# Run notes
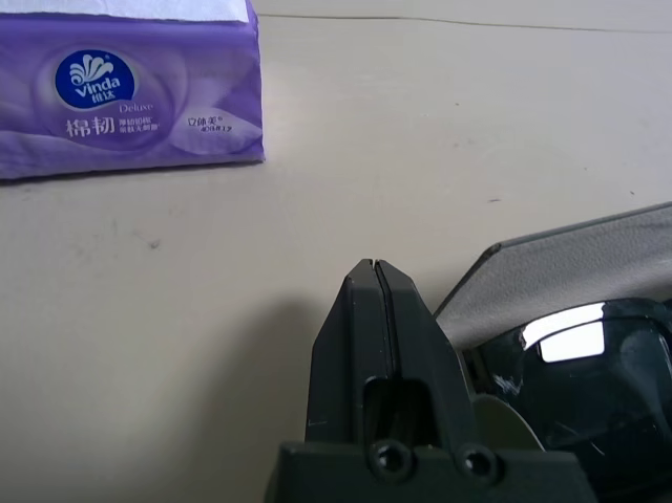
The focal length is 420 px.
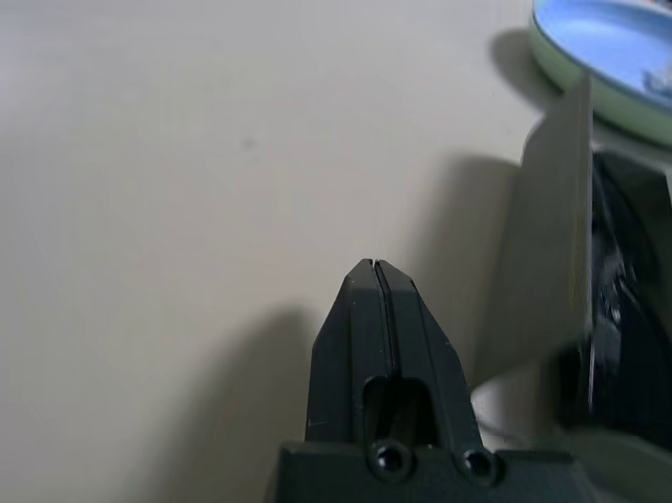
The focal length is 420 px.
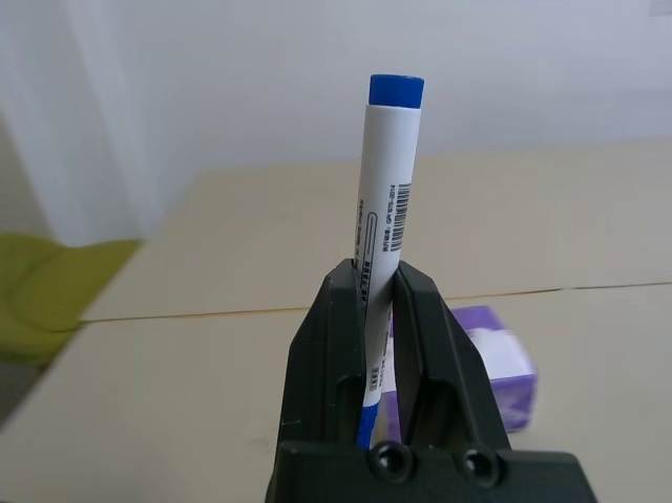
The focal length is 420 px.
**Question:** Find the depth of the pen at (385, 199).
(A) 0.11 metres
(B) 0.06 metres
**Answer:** A

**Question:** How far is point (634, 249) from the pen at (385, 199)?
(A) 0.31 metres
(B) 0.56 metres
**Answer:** B

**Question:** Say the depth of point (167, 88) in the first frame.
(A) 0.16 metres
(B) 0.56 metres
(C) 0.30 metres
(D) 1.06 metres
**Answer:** A

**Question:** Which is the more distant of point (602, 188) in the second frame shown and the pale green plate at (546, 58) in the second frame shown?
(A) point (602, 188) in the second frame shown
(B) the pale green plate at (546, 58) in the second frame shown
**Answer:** B

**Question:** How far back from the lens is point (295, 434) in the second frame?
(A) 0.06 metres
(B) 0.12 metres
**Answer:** B

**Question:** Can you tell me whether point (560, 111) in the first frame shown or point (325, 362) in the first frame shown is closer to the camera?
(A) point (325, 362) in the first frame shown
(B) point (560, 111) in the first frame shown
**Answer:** A

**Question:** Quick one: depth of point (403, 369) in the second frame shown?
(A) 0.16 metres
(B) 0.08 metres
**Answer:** B

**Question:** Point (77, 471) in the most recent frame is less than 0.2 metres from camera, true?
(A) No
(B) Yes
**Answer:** A

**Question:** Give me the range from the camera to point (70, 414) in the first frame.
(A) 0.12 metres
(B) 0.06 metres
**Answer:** A

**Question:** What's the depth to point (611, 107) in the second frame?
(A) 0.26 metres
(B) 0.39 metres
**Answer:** A

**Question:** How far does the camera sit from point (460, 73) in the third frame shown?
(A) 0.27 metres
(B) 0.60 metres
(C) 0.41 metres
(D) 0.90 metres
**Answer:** D

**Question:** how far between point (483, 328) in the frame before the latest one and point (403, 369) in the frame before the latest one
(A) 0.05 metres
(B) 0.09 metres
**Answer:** B

